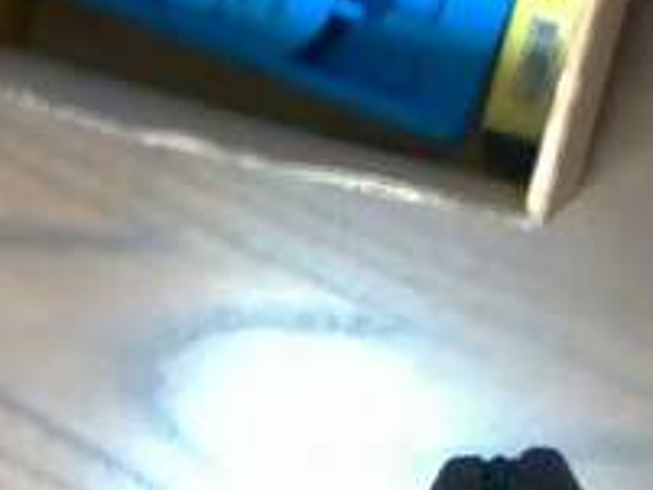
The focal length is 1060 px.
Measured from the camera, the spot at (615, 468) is 32.0 cm away.
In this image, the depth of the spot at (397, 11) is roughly 31.3 cm.
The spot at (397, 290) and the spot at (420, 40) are 7.9 cm apart.
